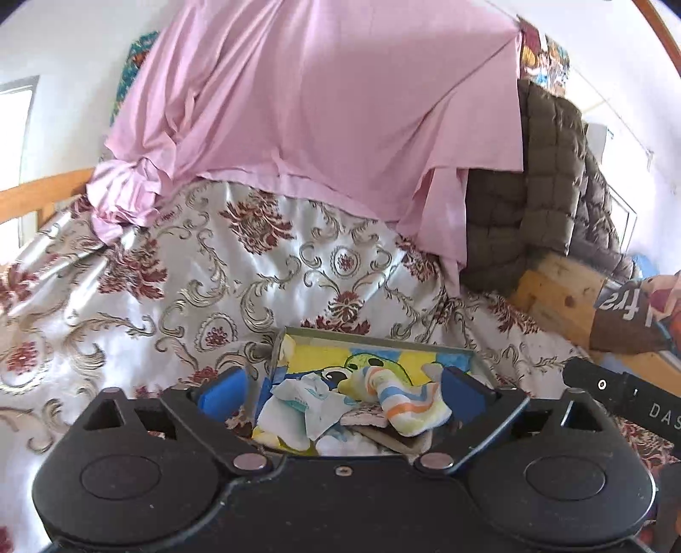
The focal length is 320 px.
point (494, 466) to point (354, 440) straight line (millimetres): 272
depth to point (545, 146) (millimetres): 629
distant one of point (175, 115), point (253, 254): point (175, 115)
